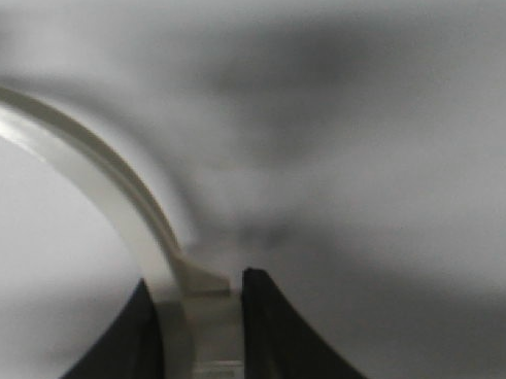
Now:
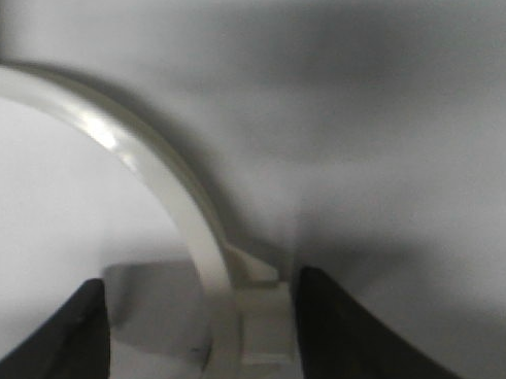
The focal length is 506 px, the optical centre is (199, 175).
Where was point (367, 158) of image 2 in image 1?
[273, 168]
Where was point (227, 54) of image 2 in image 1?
[153, 84]
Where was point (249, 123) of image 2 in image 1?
[175, 141]
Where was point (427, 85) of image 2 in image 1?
[318, 107]
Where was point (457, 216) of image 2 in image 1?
[349, 215]
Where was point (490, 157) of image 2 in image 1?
[373, 165]
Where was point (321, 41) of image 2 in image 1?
[230, 72]
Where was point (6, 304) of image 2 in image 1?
out of view
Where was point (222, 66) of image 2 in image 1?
[149, 94]
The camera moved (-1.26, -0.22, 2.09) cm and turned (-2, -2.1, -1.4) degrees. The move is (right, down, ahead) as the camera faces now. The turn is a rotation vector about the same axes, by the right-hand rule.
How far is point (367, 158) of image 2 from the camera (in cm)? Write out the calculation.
Same point in image 1: (273, 168)
Lens distortion: small
With the camera's turn undone = (273, 168) rotated by (2, 2.1, 1.4) degrees = (293, 152)
Parallax in x = 293 - 367 = -74 px
Pixels from centre = 293 - 199 = 94 px
Depth = (focal length · move right - pixels from centre · move ahead) / parallax = (506 · (-1.26) - 94 · 2.09) / (-74) = (-637.56 - 196.46) / (-74) = -834.02 / (-74) = 11.3 cm
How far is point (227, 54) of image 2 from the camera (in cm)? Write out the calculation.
Same point in image 1: (153, 84)
Lens distortion: small
With the camera's turn undone = (153, 84) rotated by (2, 2.1, 1.4) degrees = (174, 65)
Parallax in x = 174 - 227 = -53 px
Pixels from centre = 174 - 199 = -25 px
Depth = (focal length · move right - pixels from centre · move ahead) / parallax = (506 · (-1.26) - (-25) · 2.09) / (-53) = (-637.56 - (-52.25)) / (-53) = -585.31 / (-53) = 11.0 cm
